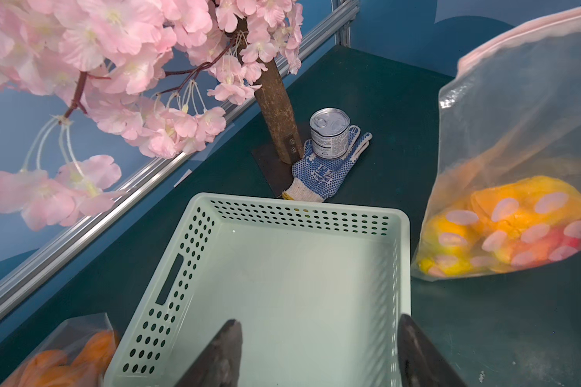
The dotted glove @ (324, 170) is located 39.8 cm from the end effector's fingertips.
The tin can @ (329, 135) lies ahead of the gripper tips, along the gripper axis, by 38.1 cm.
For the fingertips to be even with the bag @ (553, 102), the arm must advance 10.6 cm.
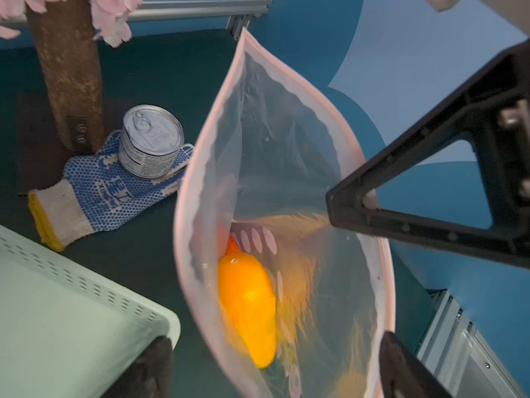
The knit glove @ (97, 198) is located 32.9 cm from the end effector's fingertips.
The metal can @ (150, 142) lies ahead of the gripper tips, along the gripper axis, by 26.3 cm.
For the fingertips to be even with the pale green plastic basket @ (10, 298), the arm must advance 13.6 cm.
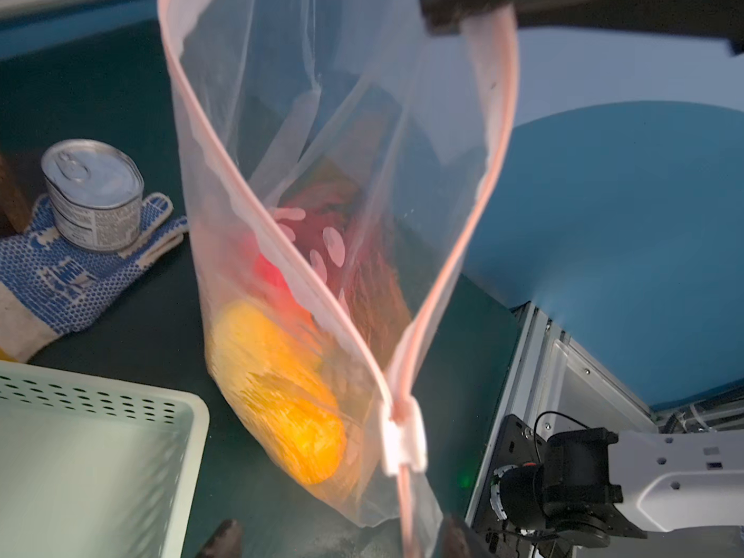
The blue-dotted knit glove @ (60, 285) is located 34.5 cm from the end effector's fingertips.
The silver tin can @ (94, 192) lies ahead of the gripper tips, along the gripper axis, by 25.3 cm.
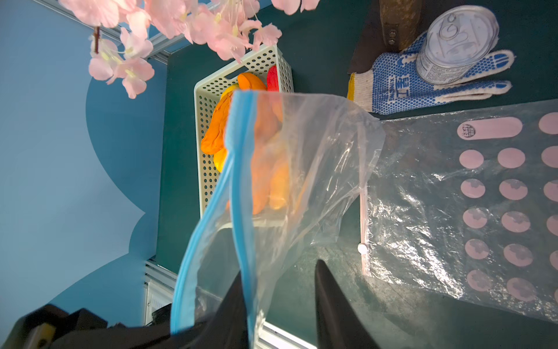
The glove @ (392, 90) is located 35.0 cm from the end effector's fingertips.
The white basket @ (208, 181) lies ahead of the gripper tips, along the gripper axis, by 34.6 cm.
